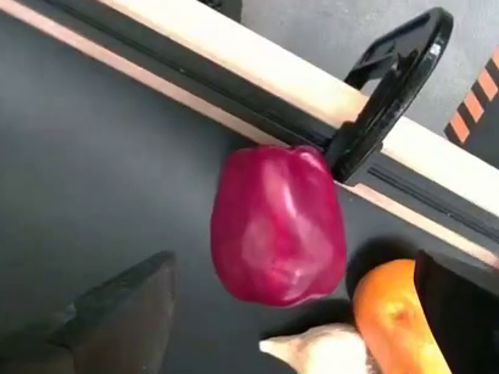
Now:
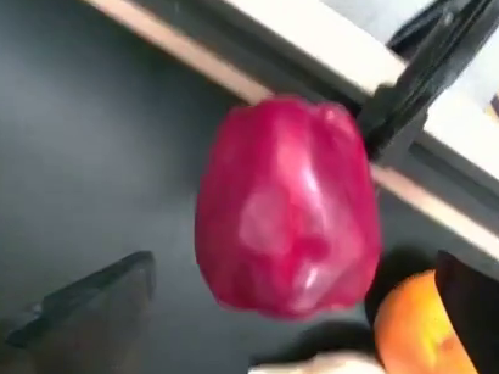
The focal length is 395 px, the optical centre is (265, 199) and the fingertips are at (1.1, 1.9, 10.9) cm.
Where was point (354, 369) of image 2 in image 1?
[337, 337]
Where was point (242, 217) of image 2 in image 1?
[243, 238]
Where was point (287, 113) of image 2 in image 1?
[270, 160]
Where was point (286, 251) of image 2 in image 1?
[275, 263]
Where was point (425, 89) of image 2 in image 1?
[377, 128]
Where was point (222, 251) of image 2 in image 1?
[230, 260]
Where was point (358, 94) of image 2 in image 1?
[327, 130]
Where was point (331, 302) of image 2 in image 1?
[311, 294]
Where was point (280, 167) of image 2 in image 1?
[268, 202]
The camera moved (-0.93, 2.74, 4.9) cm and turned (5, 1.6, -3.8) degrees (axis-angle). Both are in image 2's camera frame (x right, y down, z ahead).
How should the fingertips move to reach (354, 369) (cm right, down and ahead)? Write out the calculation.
In image 1: (337, 337)
Lens distortion: small
With the camera's turn undone = (337, 337) rotated by (-5, -1.6, 3.8) degrees = (317, 381)
Parallax in x = 317 − 354 = -37 px
Pixels from centre = 317 − 265 = 52 px
Depth = (focal length × move right − pixels from centre × move ahead) ÷ parallax = (395 × (-0.93) − 52 × 4.9) ÷ (-37) = (-367.35 − 254.8) ÷ (-37) = -622.15 ÷ (-37) = 16.8 cm
Right of the camera = (x − centre x) × depth ÷ focal length = (354 − 265) × 16.8 ÷ 395 = 3.8 cm
Down from the camera = (y − centre y) × depth ÷ focal length = (369 − 199) × 16.8 ÷ 395 = 7.2 cm
Offset = (right, down, depth) − fingertips = (3.8, 7.2, 16.8) − (1.1, 1.9, 10.9) = (2.7, 5.3, 5.9) cm
Is that point where the fingertips would close? no
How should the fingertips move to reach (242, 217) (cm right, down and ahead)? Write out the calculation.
In image 1: (243, 238)
Lens distortion: small
With the camera's turn undone = (243, 238) rotated by (-5, -1.6, 3.8) degrees = (228, 271)
Parallax in y = 271 − 217 = 54 px
Pixels from centre = 271 − 199 = 72 px
Depth = (focal length × move down − pixels from centre × move ahead) ÷ parallax = (395 × 2.74 − 72 × 4.9) ÷ 54 = (1082.3 − 352.8) ÷ 54 = 729.5 ÷ 54 = 13.5 cm
Right of the camera = (x − centre x) × depth ÷ focal length = (242 − 265) × 13.5 ÷ 395 = -0.8 cm
Down from the camera = (y − centre y) × depth ÷ focal length = (217 − 199) × 13.5 ÷ 395 = 0.6 cm
Offset = (right, down, depth) − fingertips = (-0.8, 0.6, 13.5) − (1.1, 1.9, 10.9) = (-1.9, -1.3, 2.6) cm
Is that point where the fingertips would close? no
